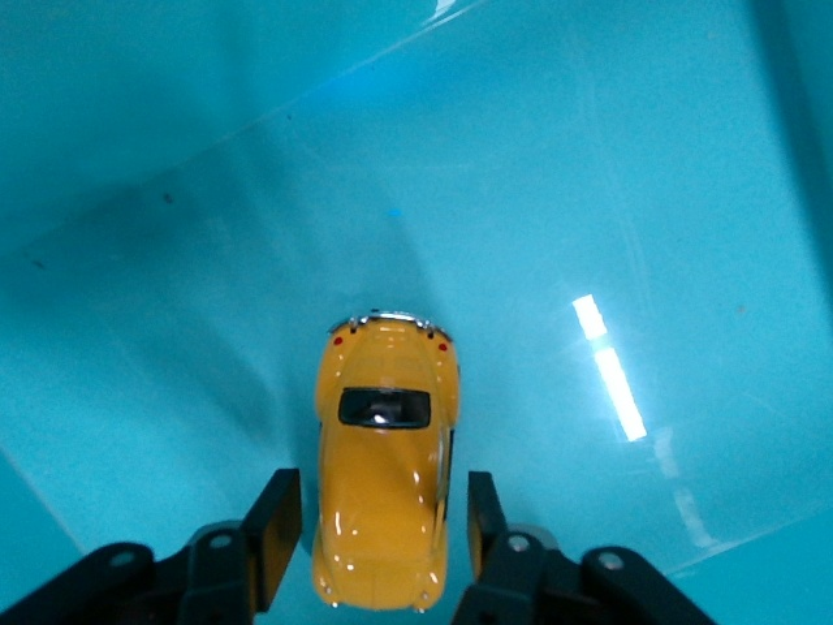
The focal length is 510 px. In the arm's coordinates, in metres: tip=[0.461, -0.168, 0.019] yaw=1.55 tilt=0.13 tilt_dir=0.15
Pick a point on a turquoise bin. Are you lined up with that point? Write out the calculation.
Turquoise bin: at (232, 176)
Going straight down, the gripper lands at: (386, 497)
Gap right in the picture ≈ -0.047 m
Gap up in the picture ≈ 0.102 m
Picture right, in the arm's axes = (cos(yaw), sin(yaw)) = (cos(1.55), sin(1.55)) = (0.021, 1.000)
Picture up, in the arm's axes = (-sin(yaw), cos(yaw)) = (-1.000, 0.021)
Move = gap right × picture right + gap up × picture up = -0.047 × (0.021, 1.000) + 0.102 × (-1.000, 0.021) = (-0.103, -0.045) m
Goal = tip + move = (0.461, -0.168) + (-0.103, -0.045) = (0.358, -0.213) m
Distance to move = √((-0.103)² + (-0.045)²) = 0.112 m
Lined up (within 0.02 m)? 0.112 ≥ 0.02, so no
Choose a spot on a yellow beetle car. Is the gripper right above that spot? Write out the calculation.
Yellow beetle car: at (388, 376)
Going straight down, the gripper lands at: (386, 497)
Gap right in the picture ≈ 0.002 m
Gap up in the picture ≈ 0.045 m
Picture right, in the arm's axes = (cos(yaw), sin(yaw)) = (cos(1.55), sin(1.55)) = (0.021, 1.000)
Picture up, in the arm's axes = (-sin(yaw), cos(yaw)) = (-1.000, 0.021)
Move = gap right × picture right + gap up × picture up = 0.002 × (0.021, 1.000) + 0.045 × (-1.000, 0.021) = (-0.045, 0.003) m
Goal = tip + move = (0.461, -0.168) + (-0.045, 0.003) = (0.416, -0.165) m
Distance to move = √((-0.045)² + 0.003²) = 0.045 m
Lined up (within 0.02 m)? 0.045 ≥ 0.02, so no
